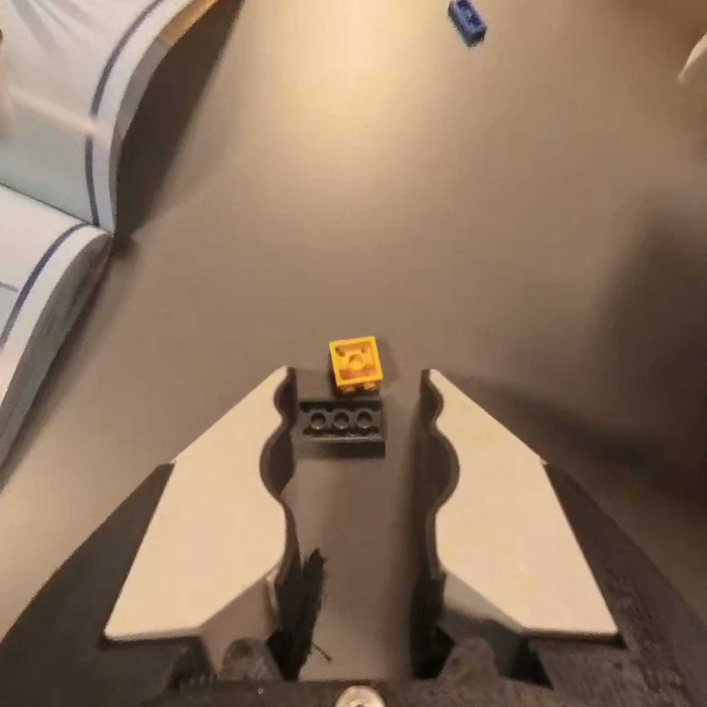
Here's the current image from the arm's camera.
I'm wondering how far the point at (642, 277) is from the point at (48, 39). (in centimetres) approx. 21 cm
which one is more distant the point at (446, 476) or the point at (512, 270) the point at (512, 270)
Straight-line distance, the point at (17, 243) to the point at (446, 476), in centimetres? approx. 15 cm
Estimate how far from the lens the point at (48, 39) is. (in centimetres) approx. 14 cm
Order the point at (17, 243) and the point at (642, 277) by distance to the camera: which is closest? the point at (17, 243)
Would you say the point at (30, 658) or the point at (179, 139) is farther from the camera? the point at (179, 139)
